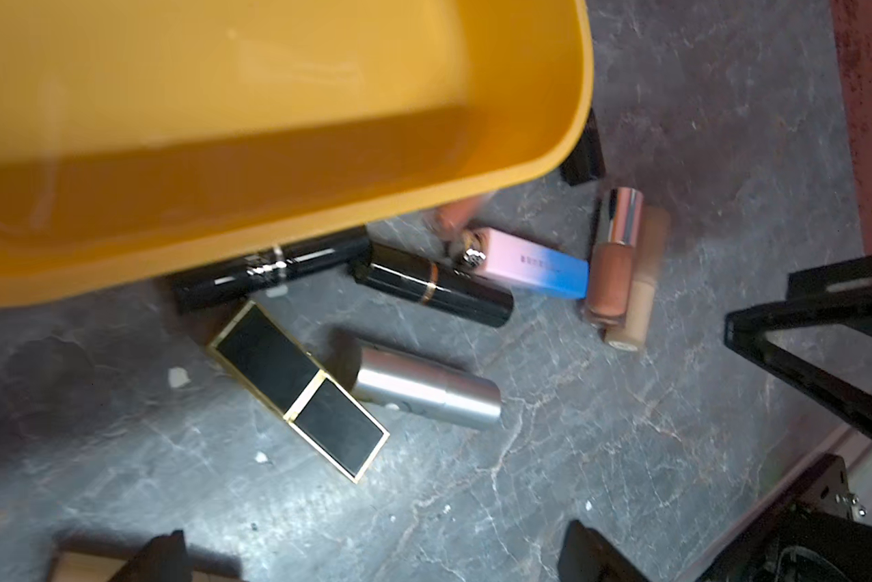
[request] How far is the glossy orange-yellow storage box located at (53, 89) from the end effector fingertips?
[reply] 164 mm
